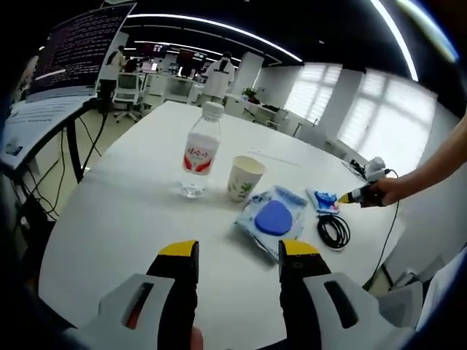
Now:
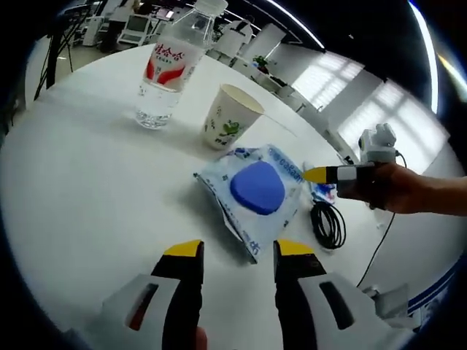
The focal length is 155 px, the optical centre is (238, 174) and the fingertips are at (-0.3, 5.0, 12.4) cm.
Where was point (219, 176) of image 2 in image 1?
[247, 219]
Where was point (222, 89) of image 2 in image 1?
[234, 165]
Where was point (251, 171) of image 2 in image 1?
[266, 210]
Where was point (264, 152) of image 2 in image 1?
[272, 192]
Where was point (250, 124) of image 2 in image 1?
[258, 180]
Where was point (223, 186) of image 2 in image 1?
[251, 224]
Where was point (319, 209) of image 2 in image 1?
[325, 221]
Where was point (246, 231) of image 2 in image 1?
[270, 247]
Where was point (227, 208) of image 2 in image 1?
[257, 236]
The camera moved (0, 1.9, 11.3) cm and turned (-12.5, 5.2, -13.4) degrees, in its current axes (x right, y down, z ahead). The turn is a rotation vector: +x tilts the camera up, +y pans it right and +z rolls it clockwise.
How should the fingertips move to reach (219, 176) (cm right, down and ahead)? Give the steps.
Same point in image 1: (247, 219)
Lens distortion: small
With the camera's turn undone = (247, 219) rotated by (12.5, -5.2, 13.4) degrees = (226, 184)
Parallax in y = 184 − 176 = 8 px, too small to triangulate
Depth ≈ 17.7 cm
Right of the camera = (x − centre x) × depth ÷ focal length = (219 − 238) × 17.7 ÷ 155 = -2.2 cm
Down from the camera = (y − centre y) × depth ÷ focal length = (176 − 174) × 17.7 ÷ 155 = 0.2 cm
From the fingertips = (right, down, depth) − fingertips = (-2.2, 0.2, 17.7) − (-0.3, 5.0, 12.4) = (-1.9, -4.8, 5.3) cm
Between the fingers? no
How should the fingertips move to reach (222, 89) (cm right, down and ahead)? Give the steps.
Same point in image 1: (234, 165)
Lens distortion: too large to triangulate
Depth ≈ 16.6 cm
Right of the camera ≈ -2.0 cm
Down from the camera ≈ -10.3 cm
From the fingertips = (right, down, depth) − fingertips = (-2.0, -10.3, 16.6) − (-0.3, 5.0, 12.4) = (-1.7, -15.3, 4.2) cm
Between the fingers? no
